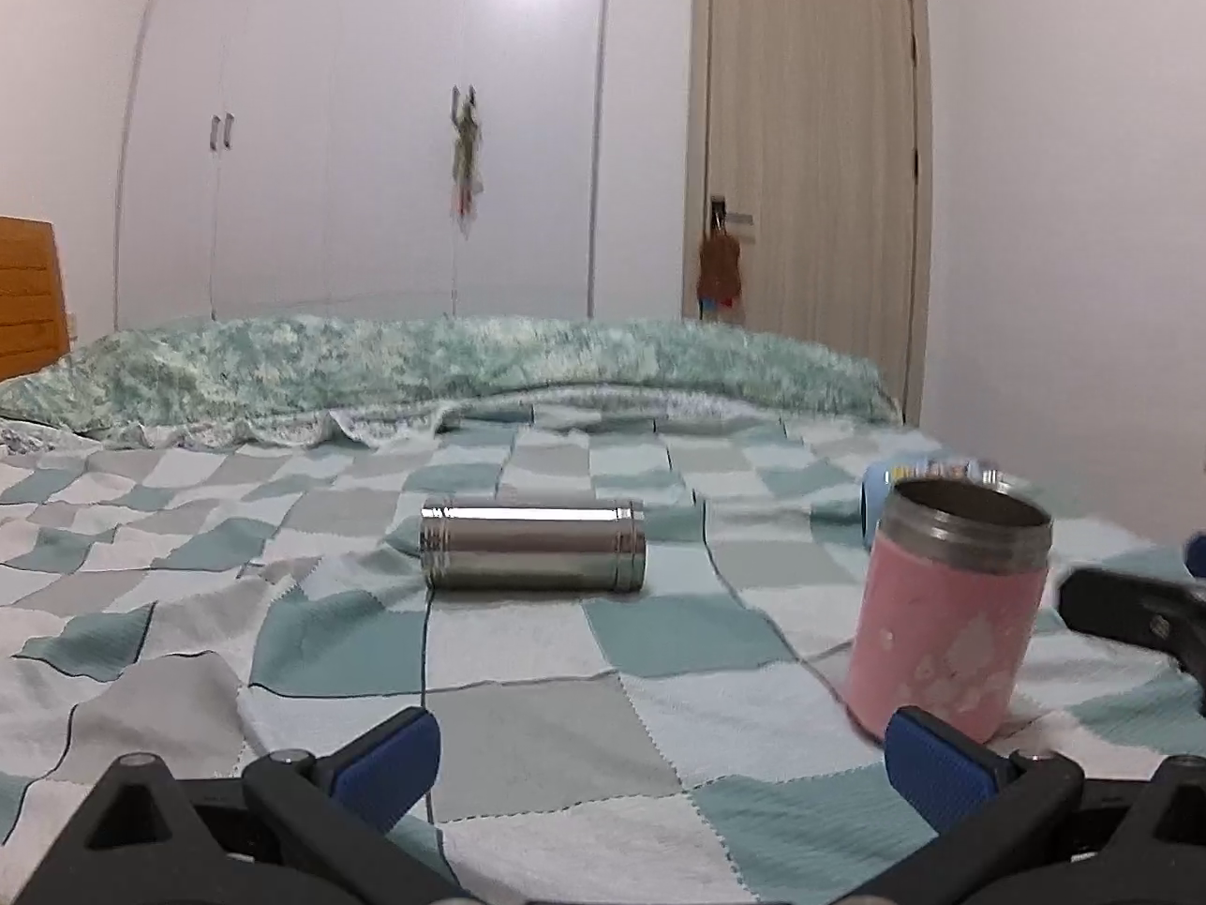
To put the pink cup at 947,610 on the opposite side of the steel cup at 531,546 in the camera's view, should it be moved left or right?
left
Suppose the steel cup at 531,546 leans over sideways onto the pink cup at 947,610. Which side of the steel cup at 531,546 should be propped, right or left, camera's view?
right
